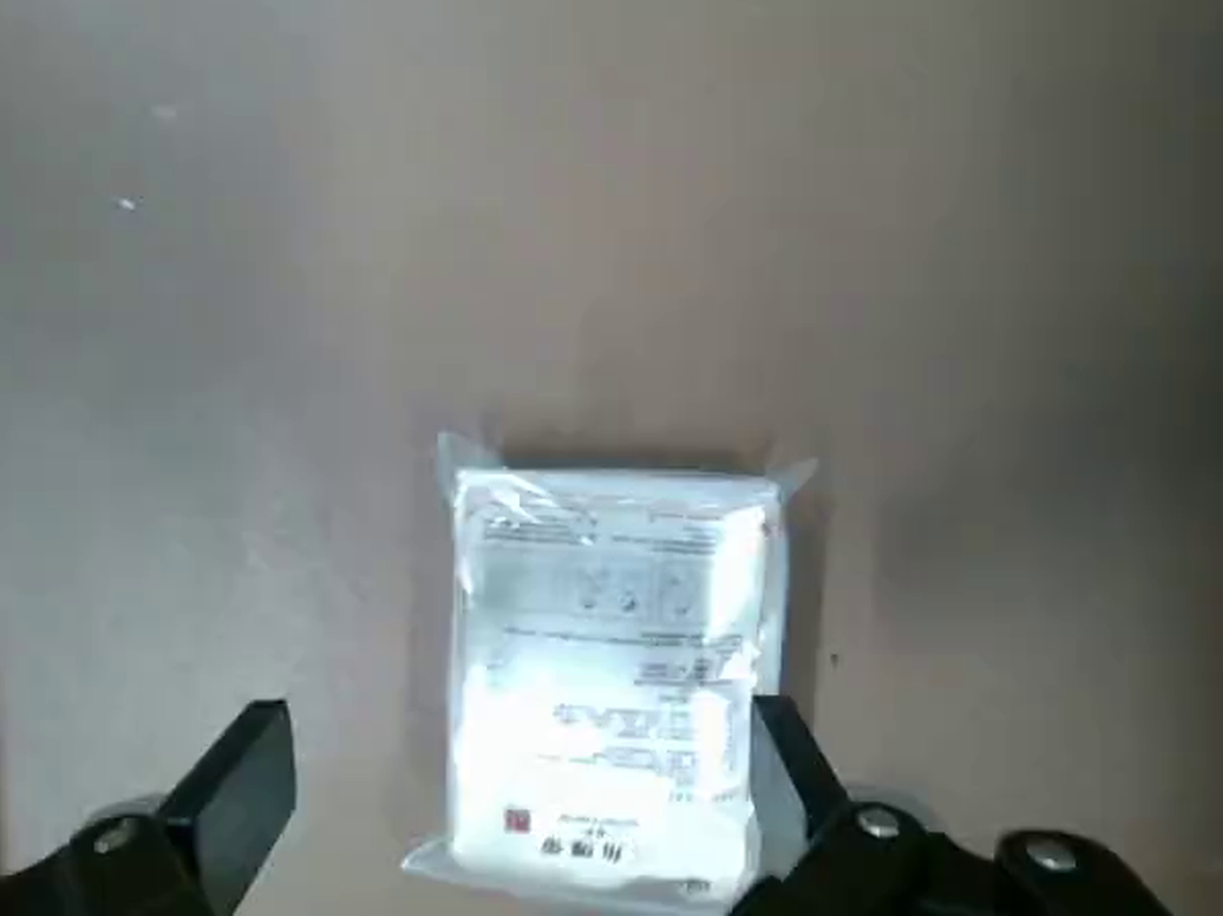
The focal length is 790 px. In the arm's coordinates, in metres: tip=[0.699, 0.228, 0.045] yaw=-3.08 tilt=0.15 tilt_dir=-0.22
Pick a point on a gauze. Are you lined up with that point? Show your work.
Gauze: pixel (610, 632)
Going straight down, the gripper lands at: (549, 659)
Offset right in the picture ≈ 0.013 m
Offset up in the picture ≈ 0.007 m
Picture right, in the arm's axes = (cos(yaw), sin(yaw)) = (cos(-3.08), sin(-3.08)) = (-0.998, -0.062)
Picture up, in the arm's axes = (-sin(yaw), cos(yaw)) = (0.062, -0.998)
Move = offset right × picture right + offset up × picture up = 0.013 × (-0.998, -0.062) + 0.007 × (0.062, -0.998) = (-0.013, -0.008) m
Goal = tip + move = (0.699, 0.228) + (-0.013, -0.008) = (0.686, 0.220) m
Distance to move = √((-0.013)² + (-0.008)²) = 0.015 m
Lined up (within 0.02 m)? 0.015 < 0.02, so yes
